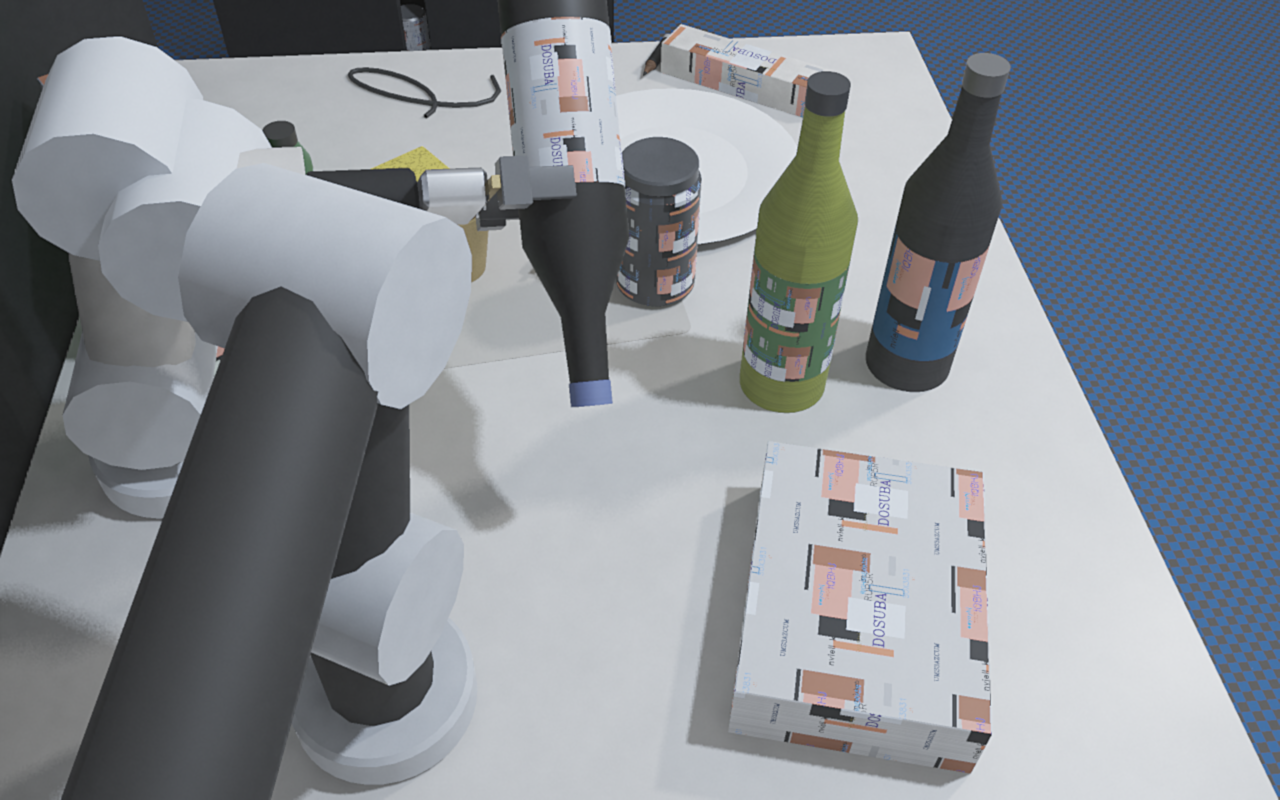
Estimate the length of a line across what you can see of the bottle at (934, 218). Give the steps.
Physical size ≈ 7.4 cm
Edge pixels: (899, 207), (992, 236)
Apparent size = √((992 - 899)² + (236 - 207)²) = 97 px
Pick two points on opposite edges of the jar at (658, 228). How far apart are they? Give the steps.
Physical size ≈ 15.3 cm
Edge pixels: (655, 305), (663, 137)
Apparent size = √((663 - 655)² + (305 - 137)²) = 168 px
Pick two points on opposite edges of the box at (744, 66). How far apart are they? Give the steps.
Physical size ≈ 5.8 cm
Edge pixels: (735, 95), (751, 46)
Apparent size = √((751 - 735)² + (95 - 46)²) = 52 px
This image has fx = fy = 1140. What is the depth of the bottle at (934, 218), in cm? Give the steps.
Depth = focal length × physical size / apparent size = 1140 × 7.4 / 97 = 87.0 cm
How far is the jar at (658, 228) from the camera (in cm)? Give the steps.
Depth = focal length × physical size / apparent size = 1140 × 15.3 / 168 = 103.8 cm
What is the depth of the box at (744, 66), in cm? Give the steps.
Depth = focal length × physical size / apparent size = 1140 × 5.8 / 52 = 127.2 cm
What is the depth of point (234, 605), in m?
0.45
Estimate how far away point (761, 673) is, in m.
0.75
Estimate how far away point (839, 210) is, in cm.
83.9
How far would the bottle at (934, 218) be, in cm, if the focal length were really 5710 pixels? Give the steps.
Depth = focal length × physical size / apparent size = 5710 × 7.4 / 97 = 435.6 cm
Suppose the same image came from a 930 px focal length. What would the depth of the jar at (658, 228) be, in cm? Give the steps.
Depth = focal length × physical size / apparent size = 930 × 15.3 / 168 = 84.7 cm
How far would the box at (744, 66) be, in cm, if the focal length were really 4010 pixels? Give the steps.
Depth = focal length × physical size / apparent size = 4010 × 5.8 / 52 = 447.3 cm
